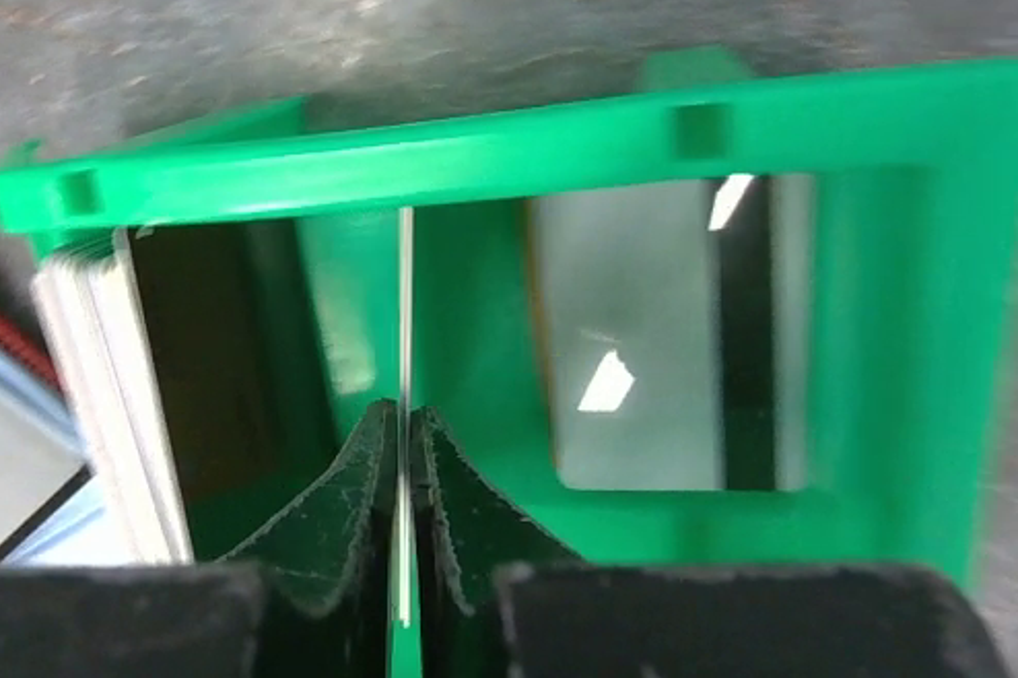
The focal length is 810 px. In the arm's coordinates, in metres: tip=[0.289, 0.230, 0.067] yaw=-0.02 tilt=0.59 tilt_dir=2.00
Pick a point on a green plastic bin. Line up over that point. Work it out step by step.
Green plastic bin: pixel (918, 153)
Where the gripper would land: (460, 324)
Offset right in the image ≈ 0.069 m
Offset up in the image ≈ 0.055 m
Image right, in the arm's axes = (cos(yaw), sin(yaw)) = (cos(-0.02), sin(-0.02)) = (1.000, -0.020)
Image up, in the arm's axes = (-sin(yaw), cos(yaw)) = (0.020, 1.000)
Move = offset right × image right + offset up × image up = 0.069 × (1.000, -0.020) + 0.055 × (0.020, 1.000) = (0.070, 0.054) m
New position = tip + move = (0.289, 0.230) + (0.070, 0.054) = (0.359, 0.284) m
Length of the move = √(0.070² + 0.054²) = 0.088 m
Lined up before the move (within 0.02 m)? 0.088 ≥ 0.02, so no
